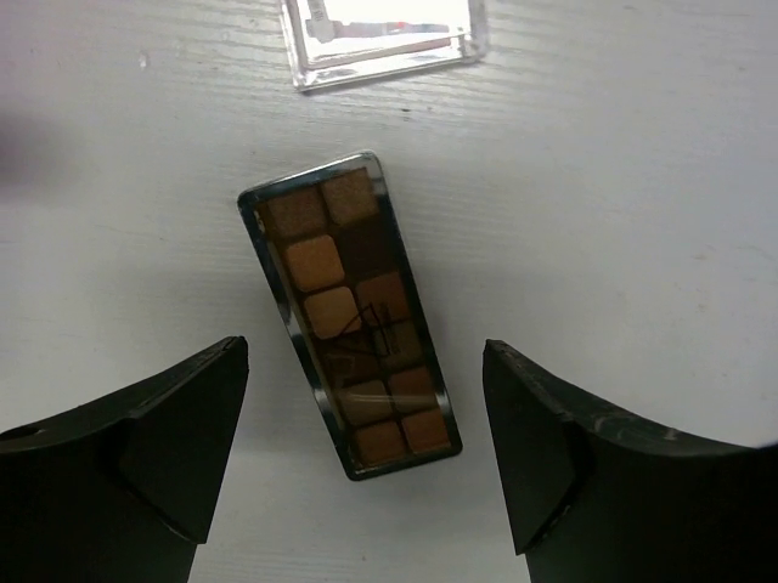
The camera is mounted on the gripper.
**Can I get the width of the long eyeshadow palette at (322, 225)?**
around 53 millimetres

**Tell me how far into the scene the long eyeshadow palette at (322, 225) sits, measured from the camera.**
around 176 millimetres

